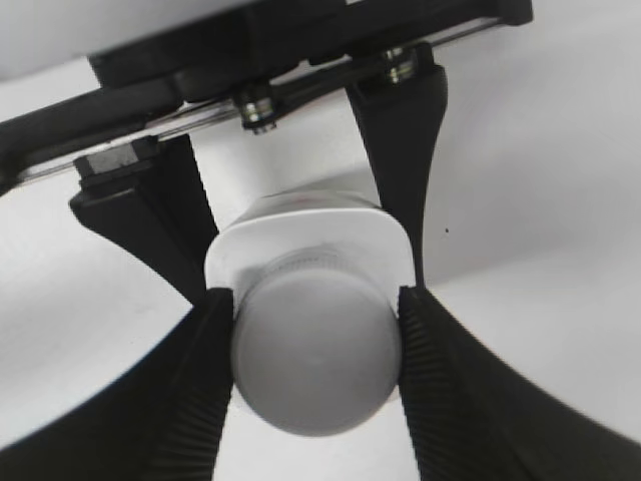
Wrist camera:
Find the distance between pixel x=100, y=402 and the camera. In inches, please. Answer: Roughly 3 in.
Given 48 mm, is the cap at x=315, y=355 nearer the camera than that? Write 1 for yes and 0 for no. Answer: 0
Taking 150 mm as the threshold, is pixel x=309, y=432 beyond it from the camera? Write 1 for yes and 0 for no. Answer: 0
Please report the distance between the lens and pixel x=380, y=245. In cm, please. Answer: The depth is 12 cm.
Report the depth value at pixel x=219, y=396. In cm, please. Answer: Its depth is about 10 cm.
